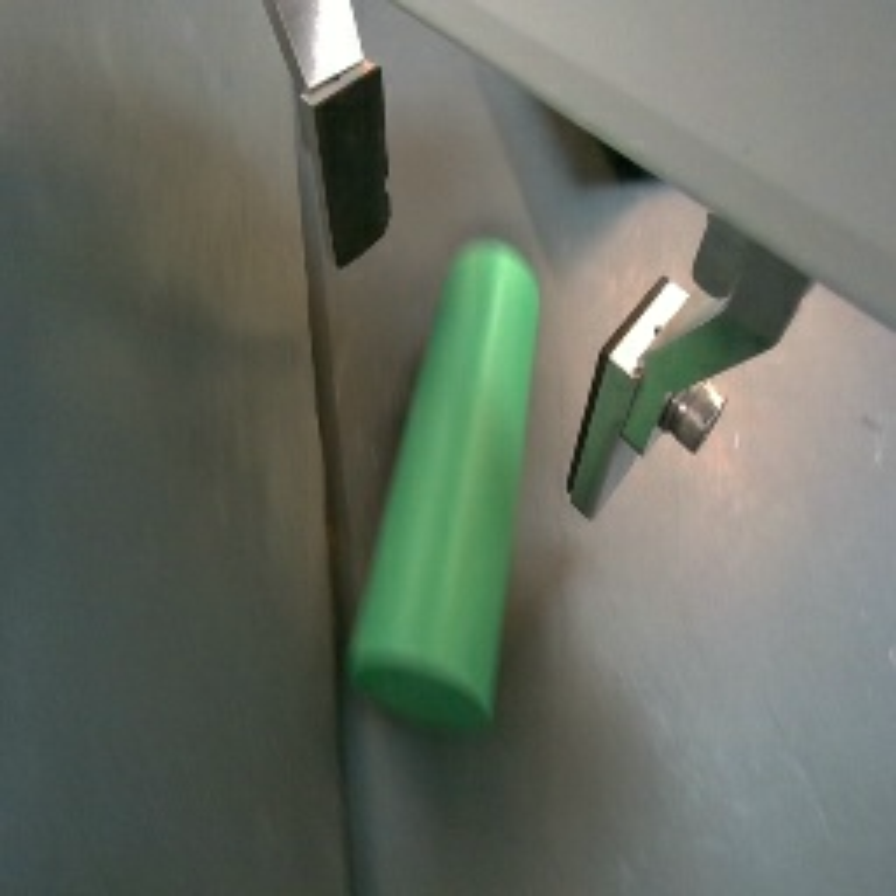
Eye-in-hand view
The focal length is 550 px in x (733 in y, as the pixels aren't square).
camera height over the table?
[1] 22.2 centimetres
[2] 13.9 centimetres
2
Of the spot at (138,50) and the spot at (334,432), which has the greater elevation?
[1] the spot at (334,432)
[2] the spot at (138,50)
2
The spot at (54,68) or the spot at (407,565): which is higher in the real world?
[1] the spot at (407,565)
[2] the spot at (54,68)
2
